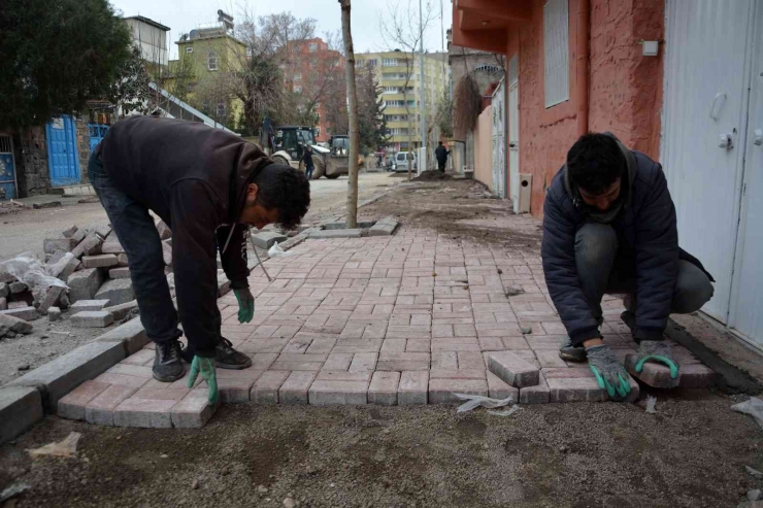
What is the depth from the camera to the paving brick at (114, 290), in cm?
489.5
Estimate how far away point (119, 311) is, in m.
4.258
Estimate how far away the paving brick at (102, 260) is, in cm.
522.3
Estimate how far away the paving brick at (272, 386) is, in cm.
265.4
